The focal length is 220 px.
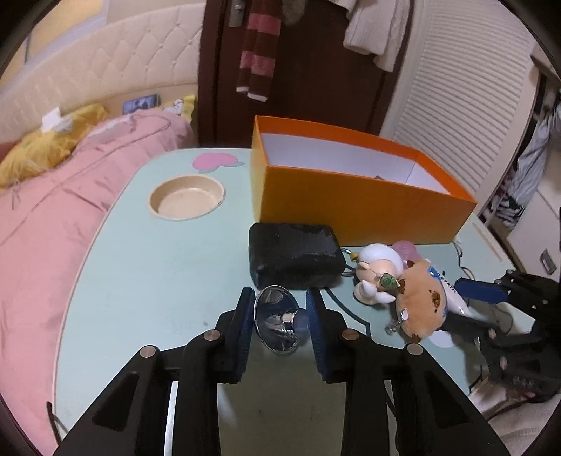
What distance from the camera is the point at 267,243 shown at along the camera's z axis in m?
0.13

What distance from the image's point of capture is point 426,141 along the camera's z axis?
0.62m

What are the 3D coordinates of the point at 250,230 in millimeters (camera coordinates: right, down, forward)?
(-19, -5, 136)

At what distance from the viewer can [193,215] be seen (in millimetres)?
176

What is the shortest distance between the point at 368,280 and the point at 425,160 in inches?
9.01

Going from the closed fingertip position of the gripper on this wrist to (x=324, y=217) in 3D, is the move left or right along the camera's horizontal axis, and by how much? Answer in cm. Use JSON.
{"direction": "right", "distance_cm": 3.0}

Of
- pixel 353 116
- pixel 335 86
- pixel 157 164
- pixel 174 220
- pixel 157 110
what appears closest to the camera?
pixel 174 220

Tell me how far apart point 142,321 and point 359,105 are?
38.92 inches

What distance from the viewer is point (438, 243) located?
0.20 metres

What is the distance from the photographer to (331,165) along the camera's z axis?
0.812ft

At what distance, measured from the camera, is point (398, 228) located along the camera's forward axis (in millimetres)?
166

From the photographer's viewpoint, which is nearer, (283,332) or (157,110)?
(283,332)

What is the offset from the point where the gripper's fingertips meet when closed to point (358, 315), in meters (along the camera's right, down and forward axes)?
(0.052, 0.017, 0.001)

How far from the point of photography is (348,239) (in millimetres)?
165

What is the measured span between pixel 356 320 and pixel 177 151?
0.957ft

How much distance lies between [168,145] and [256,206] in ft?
1.47

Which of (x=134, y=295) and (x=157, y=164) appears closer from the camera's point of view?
(x=134, y=295)

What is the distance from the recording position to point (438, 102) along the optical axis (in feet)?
1.68

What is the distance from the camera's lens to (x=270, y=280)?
0.399 ft

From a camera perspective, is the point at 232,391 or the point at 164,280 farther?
the point at 164,280

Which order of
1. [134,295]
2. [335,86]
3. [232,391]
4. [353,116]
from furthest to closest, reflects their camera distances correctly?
[353,116]
[335,86]
[134,295]
[232,391]

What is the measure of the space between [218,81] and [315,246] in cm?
78.5

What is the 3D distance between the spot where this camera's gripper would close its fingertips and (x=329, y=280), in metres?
0.03

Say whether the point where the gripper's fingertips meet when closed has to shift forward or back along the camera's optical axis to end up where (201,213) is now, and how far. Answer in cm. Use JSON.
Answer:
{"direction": "forward", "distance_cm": 4.7}

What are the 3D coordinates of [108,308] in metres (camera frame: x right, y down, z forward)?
(-0.113, 0.046, 0.103)

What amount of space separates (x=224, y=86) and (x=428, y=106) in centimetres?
77.6

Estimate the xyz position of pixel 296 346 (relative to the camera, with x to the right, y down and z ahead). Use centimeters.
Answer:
(0.9, 6.2, 11.3)
